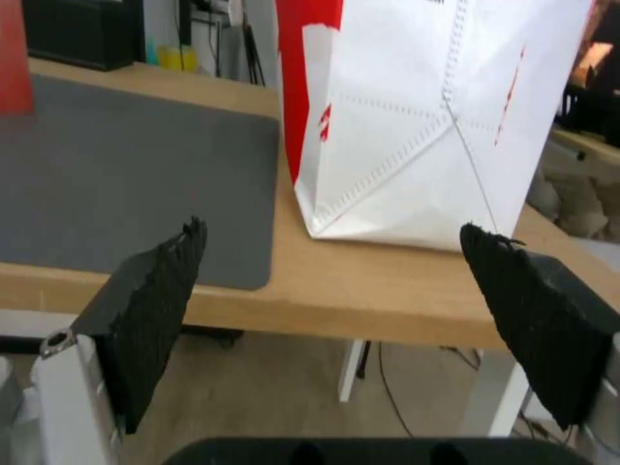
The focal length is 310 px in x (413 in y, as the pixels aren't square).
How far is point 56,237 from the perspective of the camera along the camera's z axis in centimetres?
22.6

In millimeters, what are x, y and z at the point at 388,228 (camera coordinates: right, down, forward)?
(69, -3, 277)

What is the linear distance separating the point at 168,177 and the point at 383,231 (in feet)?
0.731

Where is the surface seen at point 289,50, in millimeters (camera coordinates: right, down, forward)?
(-18, -120, 275)

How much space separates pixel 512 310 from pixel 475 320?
0.158 meters

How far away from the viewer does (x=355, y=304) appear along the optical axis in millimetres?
233

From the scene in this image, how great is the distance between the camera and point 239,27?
8.024ft

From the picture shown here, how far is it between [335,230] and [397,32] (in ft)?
0.412

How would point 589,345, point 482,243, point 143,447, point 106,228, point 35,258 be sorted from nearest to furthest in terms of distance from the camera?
point 589,345 < point 482,243 < point 35,258 < point 106,228 < point 143,447

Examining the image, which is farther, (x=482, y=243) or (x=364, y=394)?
(x=364, y=394)

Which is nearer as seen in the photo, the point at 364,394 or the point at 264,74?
the point at 364,394

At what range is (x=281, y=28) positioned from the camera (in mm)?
285

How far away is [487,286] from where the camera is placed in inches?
4.29

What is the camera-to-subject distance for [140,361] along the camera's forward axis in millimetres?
81

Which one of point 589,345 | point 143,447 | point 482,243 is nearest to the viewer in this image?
point 589,345

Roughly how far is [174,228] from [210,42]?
5.843 feet

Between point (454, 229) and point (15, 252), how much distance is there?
335 mm

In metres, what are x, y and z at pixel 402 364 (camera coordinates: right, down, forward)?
(0.380, 0.406, 1.286)

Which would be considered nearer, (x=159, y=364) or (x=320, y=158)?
(x=159, y=364)

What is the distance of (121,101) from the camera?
47.1 cm

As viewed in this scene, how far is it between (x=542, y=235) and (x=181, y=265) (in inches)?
16.32

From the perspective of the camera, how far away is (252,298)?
0.219m

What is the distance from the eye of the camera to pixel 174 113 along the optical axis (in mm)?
476
